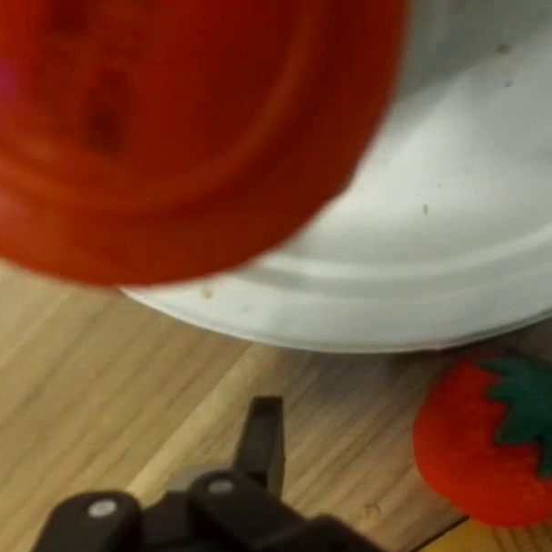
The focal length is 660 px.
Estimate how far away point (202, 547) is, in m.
0.111
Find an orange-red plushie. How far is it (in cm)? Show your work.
Position in the image: (509, 446)
Edges: (497, 357), (517, 526)
Apparent size = √((517 − 497)² + (526 − 357)²) = 170 px
Actual size ≈ 4.1 cm
Depth = focal length × actual size / apparent size = 660 × 4.1 / 170 = 15.9 cm
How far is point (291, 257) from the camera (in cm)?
15.4
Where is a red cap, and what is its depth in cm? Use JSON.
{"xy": [123, 137], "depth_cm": 4.8}
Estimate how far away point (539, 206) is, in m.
0.158
